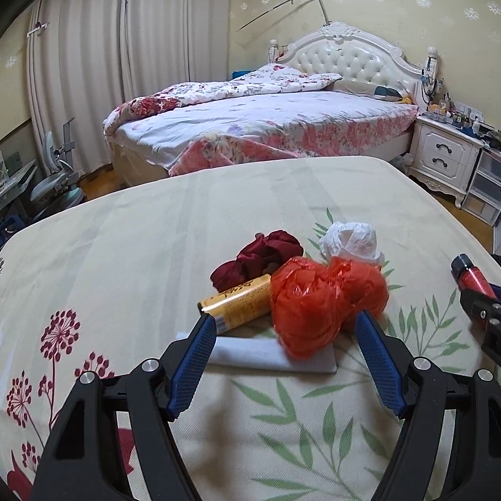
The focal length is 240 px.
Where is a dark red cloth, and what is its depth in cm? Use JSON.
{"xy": [259, 257], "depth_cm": 16.2}
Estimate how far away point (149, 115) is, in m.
0.893
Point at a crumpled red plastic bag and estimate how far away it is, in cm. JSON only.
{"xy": [321, 306], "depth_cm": 11.3}
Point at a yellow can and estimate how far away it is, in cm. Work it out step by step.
Position in the image: (239, 302)
Opposite edges: (233, 287), (248, 322)
Size in the image = √((248 - 233)² + (322 - 287)²) = 38 px
Real size ≈ 2.3 cm
Distance from the camera = focal length · real size / size in the image = 240 · 2.3 / 38 = 14.5 cm
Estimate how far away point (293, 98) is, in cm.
105.4
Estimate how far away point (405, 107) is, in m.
1.270
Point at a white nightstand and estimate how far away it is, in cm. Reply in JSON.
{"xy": [446, 158], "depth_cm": 132.3}
